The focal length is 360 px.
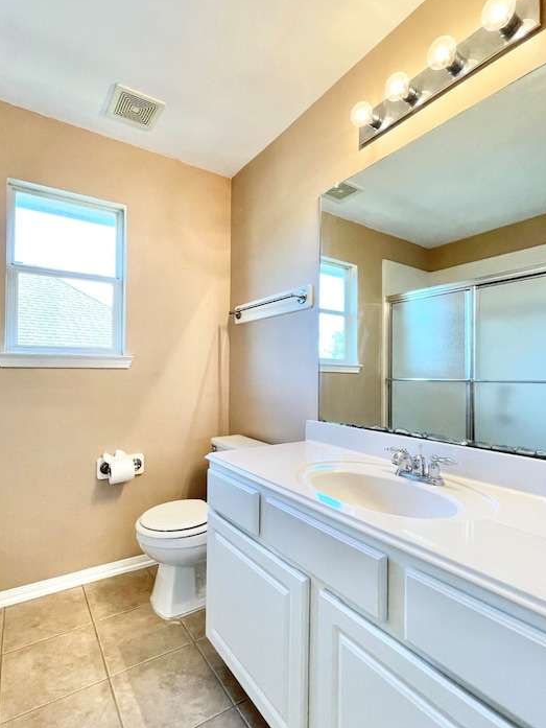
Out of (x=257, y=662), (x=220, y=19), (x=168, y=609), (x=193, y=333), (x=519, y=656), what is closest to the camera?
(x=519, y=656)

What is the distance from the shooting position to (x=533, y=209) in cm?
110

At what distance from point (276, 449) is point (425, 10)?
167 centimetres

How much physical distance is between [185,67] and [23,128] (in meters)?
0.89

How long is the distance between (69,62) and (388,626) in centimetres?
226

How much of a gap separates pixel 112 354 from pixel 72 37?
137 centimetres

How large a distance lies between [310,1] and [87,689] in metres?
2.60

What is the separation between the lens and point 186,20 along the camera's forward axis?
1368 mm

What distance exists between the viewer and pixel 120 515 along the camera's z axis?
199 cm

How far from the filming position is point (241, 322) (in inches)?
89.1

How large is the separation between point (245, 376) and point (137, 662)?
57.4 inches

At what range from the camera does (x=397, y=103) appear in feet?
4.58

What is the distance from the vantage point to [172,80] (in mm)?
1634

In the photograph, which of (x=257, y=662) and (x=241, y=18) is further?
(x=241, y=18)

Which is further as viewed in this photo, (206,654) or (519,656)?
(206,654)

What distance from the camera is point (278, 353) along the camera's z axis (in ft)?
6.55

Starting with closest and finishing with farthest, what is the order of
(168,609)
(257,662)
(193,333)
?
(257,662) → (168,609) → (193,333)

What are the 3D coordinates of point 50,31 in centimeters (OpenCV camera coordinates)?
(-87, -129, 137)

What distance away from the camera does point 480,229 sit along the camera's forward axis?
1223 millimetres

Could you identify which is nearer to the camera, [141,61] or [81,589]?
[141,61]

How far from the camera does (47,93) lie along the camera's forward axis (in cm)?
166

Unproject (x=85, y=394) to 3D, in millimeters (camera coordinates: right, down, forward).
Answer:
(-1029, 166, 1890)

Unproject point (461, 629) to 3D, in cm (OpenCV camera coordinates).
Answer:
(31, 44, 61)
